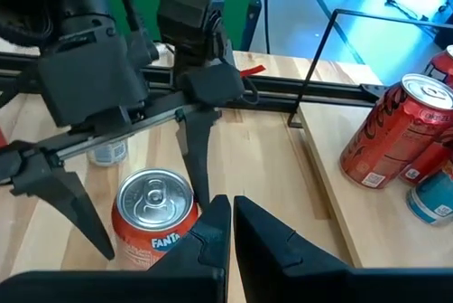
The red cola can near (414,112) is approximately 6.3 centimeters in width.
The red cola can near (414,112) sits 26.4 centimeters from the camera.
